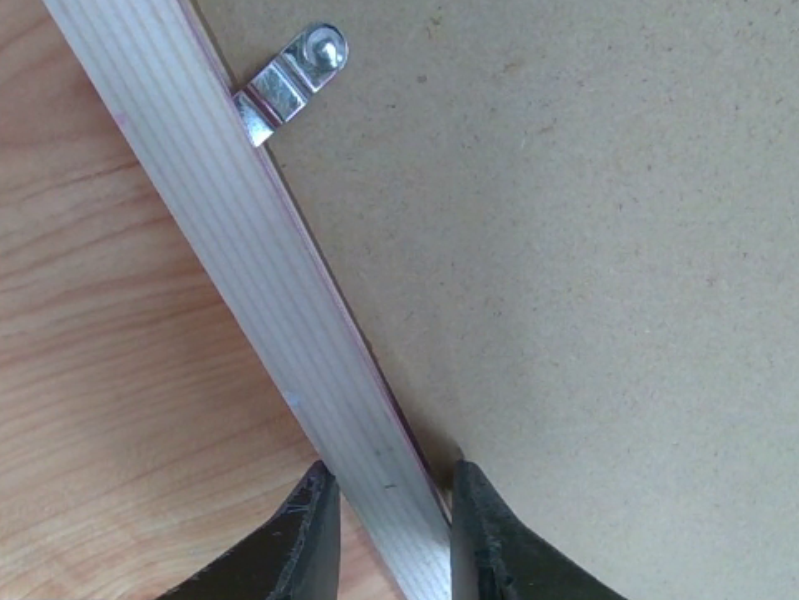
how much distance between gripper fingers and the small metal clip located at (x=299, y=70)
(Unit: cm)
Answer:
7.9 cm
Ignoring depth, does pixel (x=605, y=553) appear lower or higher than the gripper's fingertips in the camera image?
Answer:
lower
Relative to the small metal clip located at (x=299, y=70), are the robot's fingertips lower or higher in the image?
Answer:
lower
